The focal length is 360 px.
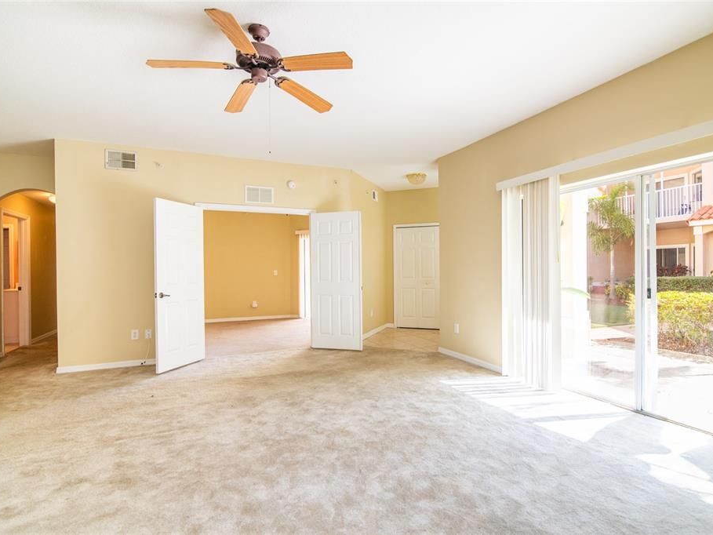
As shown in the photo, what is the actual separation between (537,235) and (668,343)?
1450 mm

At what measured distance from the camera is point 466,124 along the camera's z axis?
4.09 meters

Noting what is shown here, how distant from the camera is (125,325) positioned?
494 cm

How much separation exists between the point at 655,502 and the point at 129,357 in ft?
18.3

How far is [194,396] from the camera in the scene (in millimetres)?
3749

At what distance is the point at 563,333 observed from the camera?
12.6 ft

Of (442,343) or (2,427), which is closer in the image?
(2,427)

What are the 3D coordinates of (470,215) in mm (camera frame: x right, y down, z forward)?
(1535, -702, 4844)

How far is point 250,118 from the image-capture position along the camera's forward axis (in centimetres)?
391

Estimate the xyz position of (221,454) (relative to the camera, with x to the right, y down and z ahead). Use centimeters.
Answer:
(-95, 132, 258)

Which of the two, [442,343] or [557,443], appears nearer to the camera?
[557,443]

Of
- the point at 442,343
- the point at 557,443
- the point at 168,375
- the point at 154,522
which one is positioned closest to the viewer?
the point at 154,522

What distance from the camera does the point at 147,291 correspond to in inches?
199

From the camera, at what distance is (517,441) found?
2.67 metres

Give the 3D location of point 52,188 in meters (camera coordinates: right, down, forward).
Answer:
(-4.36, -1.13, 5.33)

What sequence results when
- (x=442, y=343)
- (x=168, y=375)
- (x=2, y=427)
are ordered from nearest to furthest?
1. (x=2, y=427)
2. (x=168, y=375)
3. (x=442, y=343)

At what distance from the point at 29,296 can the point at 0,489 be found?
546 centimetres

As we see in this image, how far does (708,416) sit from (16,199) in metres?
9.34

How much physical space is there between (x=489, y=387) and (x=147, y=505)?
10.4 feet

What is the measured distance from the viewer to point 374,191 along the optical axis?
23.7 ft

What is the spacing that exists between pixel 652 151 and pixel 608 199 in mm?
617

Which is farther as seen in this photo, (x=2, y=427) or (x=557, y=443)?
(x=2, y=427)

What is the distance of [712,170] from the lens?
8.74 ft
